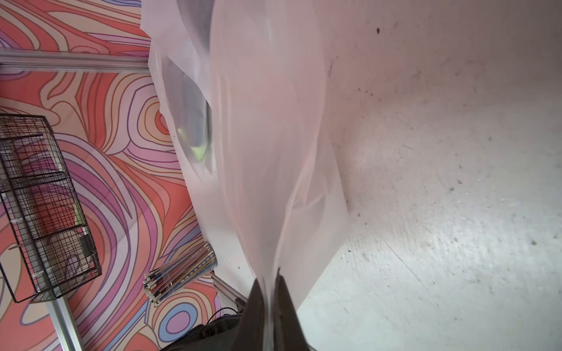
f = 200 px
> how much deeper in the frame is the point at (179, 277) than the point at (424, 114)
0.407 meters.
> Compare the depth of the point at (135, 149) and the point at (76, 271). Which is farther?
The point at (135, 149).
> Report the depth value at the point at (98, 234).
0.565 meters.
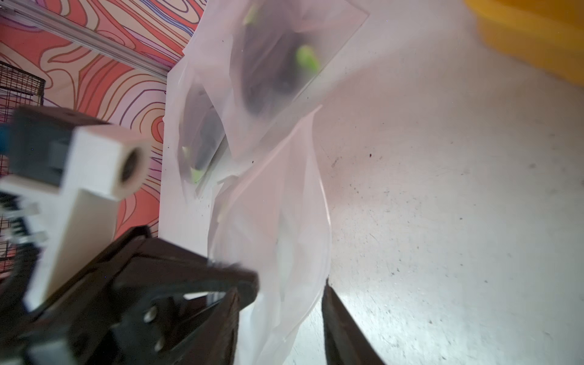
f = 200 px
> how much deeper in the frame is the point at (259, 83) than the point at (132, 261)
0.171 meters.
> Compare the depth of the point at (78, 117) and the point at (132, 107). Which is farther?
The point at (132, 107).
> Report the depth value at the point at (449, 251).
0.179 meters.
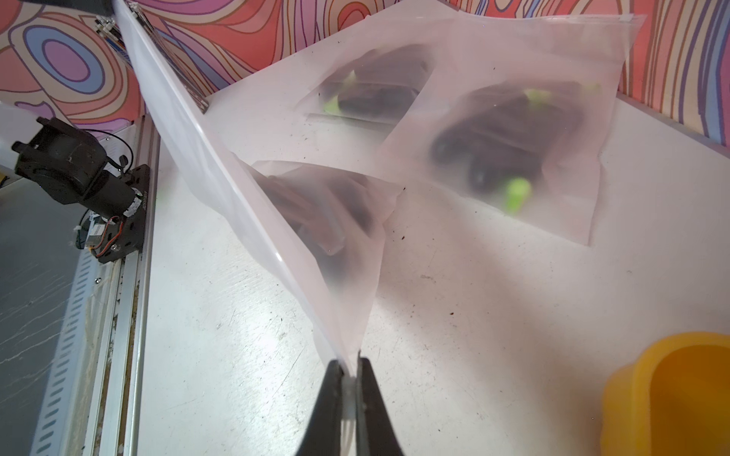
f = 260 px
> how much deeper in the frame is the point at (76, 176) than the point at (374, 323)
0.089 meters.
> Compare the depth of the point at (146, 415) and the point at (418, 52). Which is farther?
The point at (418, 52).
> Report the depth value at the point at (451, 393).
0.231 meters.
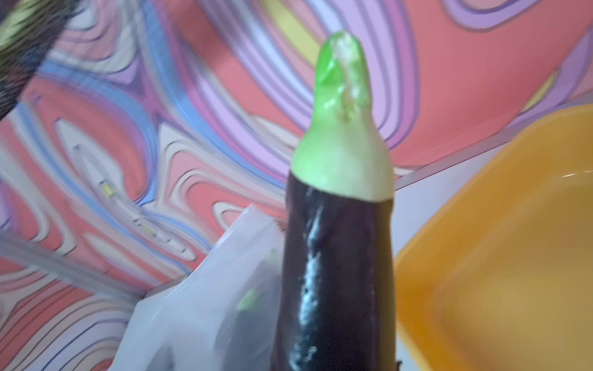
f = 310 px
> how much deeper in the frame is the point at (41, 278) than the point at (120, 217)
0.117 meters.
> Compare the depth of the point at (464, 219) and the point at (302, 29). Which is farther?
The point at (302, 29).
> Report the depth value at the point at (515, 126).
0.379 meters.
